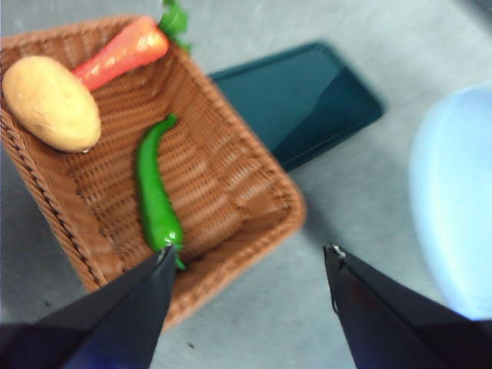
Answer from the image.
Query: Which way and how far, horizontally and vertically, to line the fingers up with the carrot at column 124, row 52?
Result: 12.7 cm left, then 7.3 cm up
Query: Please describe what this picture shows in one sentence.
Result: A dark gripper is positioned above a grey surface on which there are a brown woven basket containing vegetable-like items, a dark rectangular object and a blurred pale-blue object.
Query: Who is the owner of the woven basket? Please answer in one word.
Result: Unknown
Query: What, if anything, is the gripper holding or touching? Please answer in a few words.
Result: Nothing; the gripper is empty.
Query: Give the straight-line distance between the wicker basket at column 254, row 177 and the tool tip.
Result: 21.9 cm
